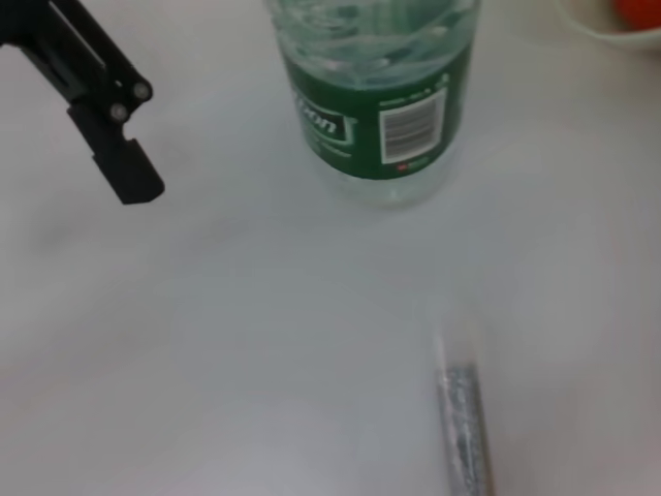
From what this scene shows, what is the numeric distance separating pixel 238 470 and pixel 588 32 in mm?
198

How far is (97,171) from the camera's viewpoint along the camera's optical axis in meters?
0.27

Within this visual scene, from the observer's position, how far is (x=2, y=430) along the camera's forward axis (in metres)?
0.23

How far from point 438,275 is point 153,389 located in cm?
11.3

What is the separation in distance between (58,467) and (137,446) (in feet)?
0.09

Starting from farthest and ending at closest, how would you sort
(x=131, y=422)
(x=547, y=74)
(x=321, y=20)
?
(x=547, y=74), (x=131, y=422), (x=321, y=20)

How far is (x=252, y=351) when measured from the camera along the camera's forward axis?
23.1 cm

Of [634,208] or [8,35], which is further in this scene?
[634,208]

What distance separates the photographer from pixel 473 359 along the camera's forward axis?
0.22 metres

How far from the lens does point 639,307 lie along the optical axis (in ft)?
0.73

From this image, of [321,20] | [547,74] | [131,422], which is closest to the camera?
[321,20]

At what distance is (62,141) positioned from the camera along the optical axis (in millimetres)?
272

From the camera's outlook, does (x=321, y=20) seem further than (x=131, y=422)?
No

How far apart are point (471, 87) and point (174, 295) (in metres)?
0.15

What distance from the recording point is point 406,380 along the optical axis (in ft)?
0.73

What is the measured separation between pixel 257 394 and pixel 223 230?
66 mm

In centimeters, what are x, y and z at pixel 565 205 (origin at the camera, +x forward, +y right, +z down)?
(24.0, 8.7, -1.7)

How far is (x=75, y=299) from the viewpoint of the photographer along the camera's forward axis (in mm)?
245

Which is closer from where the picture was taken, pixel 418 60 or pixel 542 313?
pixel 418 60

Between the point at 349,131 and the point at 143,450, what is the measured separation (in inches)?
5.20

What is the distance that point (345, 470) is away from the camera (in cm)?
21.3

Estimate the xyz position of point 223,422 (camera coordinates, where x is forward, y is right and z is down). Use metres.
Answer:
(0.223, -0.040, 0.061)

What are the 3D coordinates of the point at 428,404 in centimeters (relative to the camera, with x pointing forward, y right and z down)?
(21.8, 3.1, 5.4)
